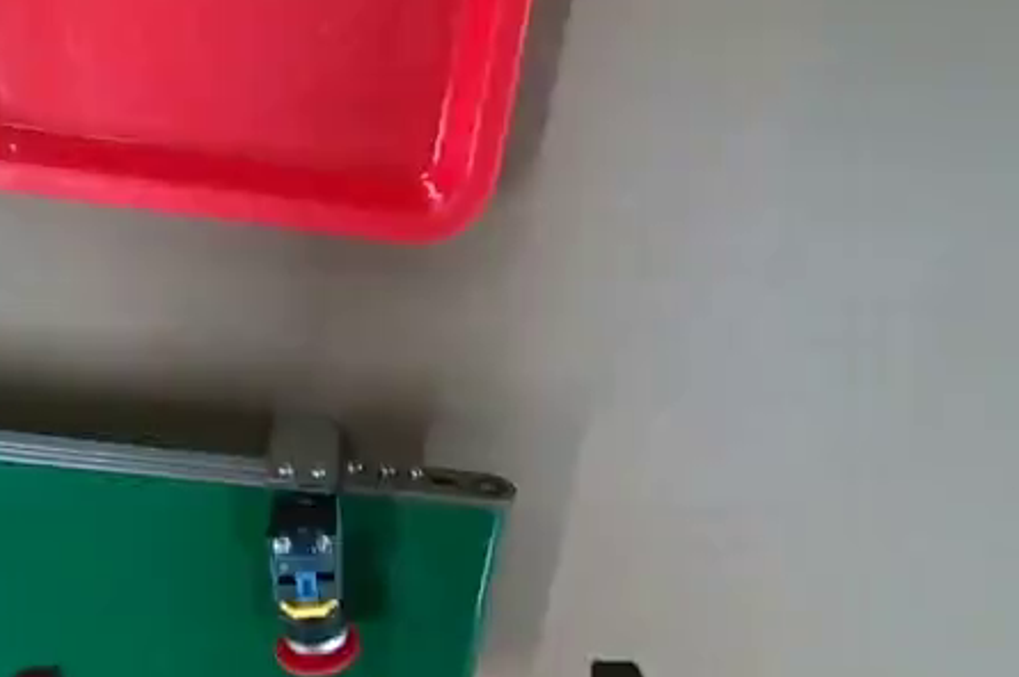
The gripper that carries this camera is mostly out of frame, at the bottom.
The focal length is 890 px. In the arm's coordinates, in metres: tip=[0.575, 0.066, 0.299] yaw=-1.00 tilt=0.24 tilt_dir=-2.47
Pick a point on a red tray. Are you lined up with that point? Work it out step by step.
Red tray: pixel (248, 12)
Where the gripper would land: (354, 262)
Error right in the image ~ -0.044 m
Error up in the image ~ 0.114 m
Image right, in the arm's axes = (cos(yaw), sin(yaw)) = (cos(-1.00), sin(-1.00)) = (0.540, -0.841)
Image up, in the arm's axes = (-sin(yaw), cos(yaw)) = (0.841, 0.540)
Move = error right * image right + error up * image up = -0.044 * (0.540, -0.841) + 0.114 * (0.841, 0.540) = (0.072, 0.099) m
Goal = tip + move = (0.575, 0.066) + (0.072, 0.099) = (0.647, 0.165) m
Distance to move = sqrt(0.072**2 + 0.099**2) = 0.122 m
Lined up (within 0.02 m)? 0.122 >= 0.02, so no
